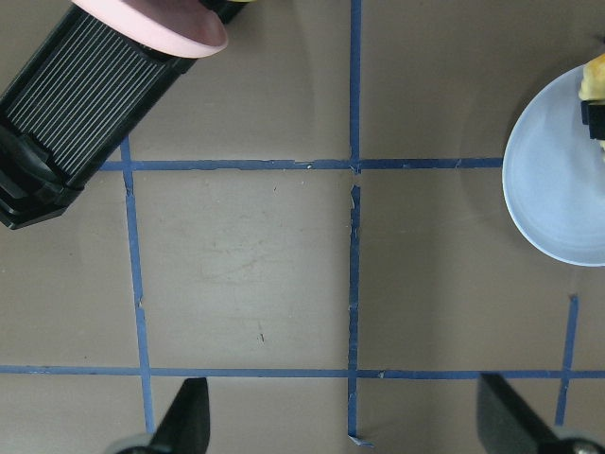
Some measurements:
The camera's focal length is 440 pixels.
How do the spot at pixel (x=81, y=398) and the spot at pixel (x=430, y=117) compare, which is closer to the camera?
spot at pixel (x=430, y=117)
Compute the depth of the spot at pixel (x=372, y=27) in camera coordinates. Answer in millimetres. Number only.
424
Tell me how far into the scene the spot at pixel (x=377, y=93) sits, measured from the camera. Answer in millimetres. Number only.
437
